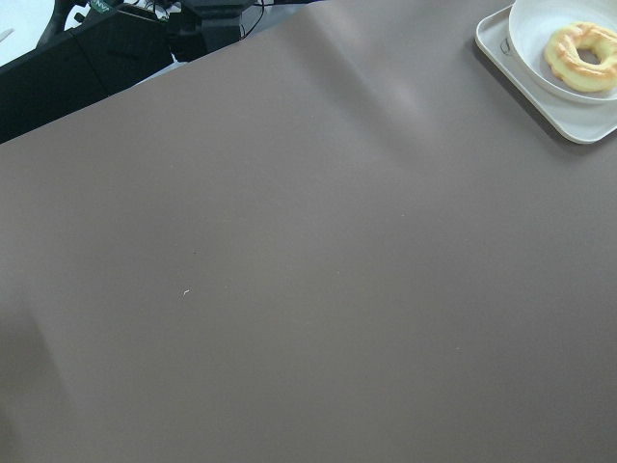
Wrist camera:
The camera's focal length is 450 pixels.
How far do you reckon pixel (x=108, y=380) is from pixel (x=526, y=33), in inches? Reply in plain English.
The estimated distance from pixel (x=526, y=33) to pixel (x=108, y=380) is 26.2 in.
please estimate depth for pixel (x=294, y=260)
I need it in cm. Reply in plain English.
From where the picture was taken, pixel (x=294, y=260) is about 48.6 cm away.
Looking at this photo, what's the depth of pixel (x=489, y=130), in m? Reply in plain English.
The distance from the camera to pixel (x=489, y=130) is 0.556 m.
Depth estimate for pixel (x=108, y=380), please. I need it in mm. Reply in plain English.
Pixel (x=108, y=380) has a depth from the camera of 436 mm.
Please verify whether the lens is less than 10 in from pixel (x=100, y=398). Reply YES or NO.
NO
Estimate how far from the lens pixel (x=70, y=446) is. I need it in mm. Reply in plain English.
The estimated depth of pixel (x=70, y=446) from the camera is 414 mm.
